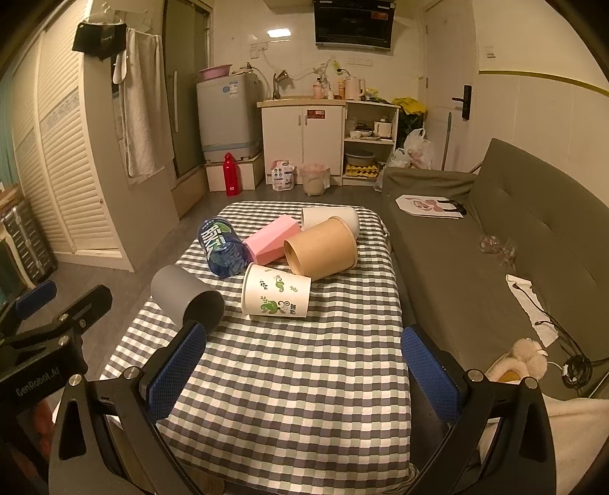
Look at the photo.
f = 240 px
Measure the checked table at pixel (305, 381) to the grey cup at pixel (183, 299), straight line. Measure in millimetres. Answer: That's roughly 169 mm.
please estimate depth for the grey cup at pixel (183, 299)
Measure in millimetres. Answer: It's about 249 mm away.
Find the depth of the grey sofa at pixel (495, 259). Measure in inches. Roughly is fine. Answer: Roughly 28 in from the viewpoint.
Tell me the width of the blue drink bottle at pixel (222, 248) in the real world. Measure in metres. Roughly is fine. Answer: roughly 0.06 m
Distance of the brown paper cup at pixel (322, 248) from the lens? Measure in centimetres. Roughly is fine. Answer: It's roughly 33 cm from the lens.
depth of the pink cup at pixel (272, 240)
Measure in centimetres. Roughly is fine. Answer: Its depth is about 38 cm.
